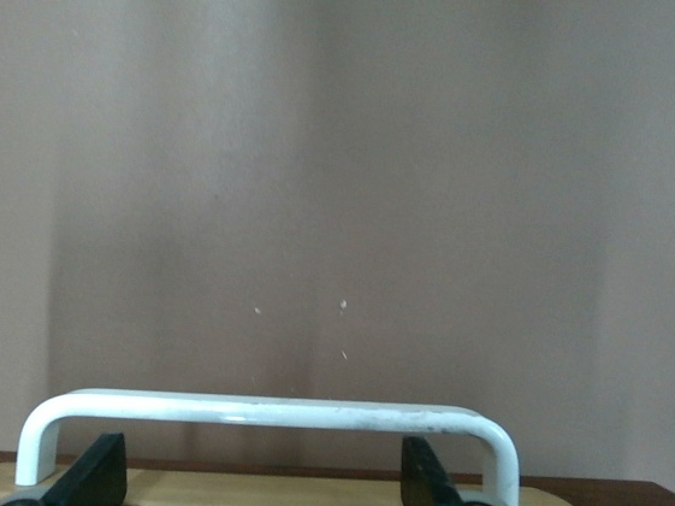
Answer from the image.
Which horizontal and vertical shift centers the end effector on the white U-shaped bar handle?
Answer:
Left by 36 millimeters; up by 24 millimeters.
